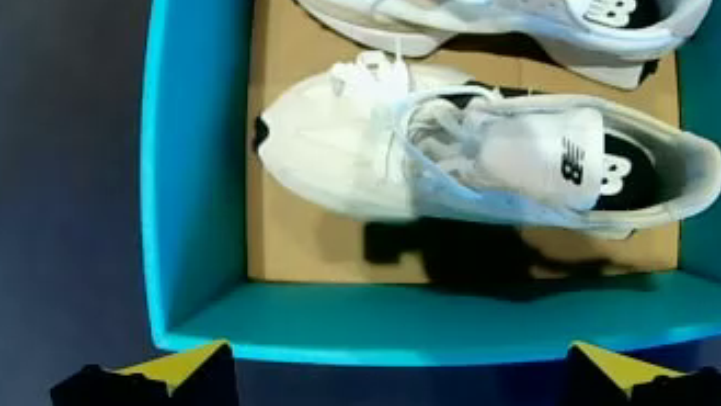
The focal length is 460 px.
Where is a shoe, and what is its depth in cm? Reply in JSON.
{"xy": [382, 137], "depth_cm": 24.9}
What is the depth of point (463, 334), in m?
0.23
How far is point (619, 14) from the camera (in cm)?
29.3
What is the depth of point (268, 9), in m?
0.34
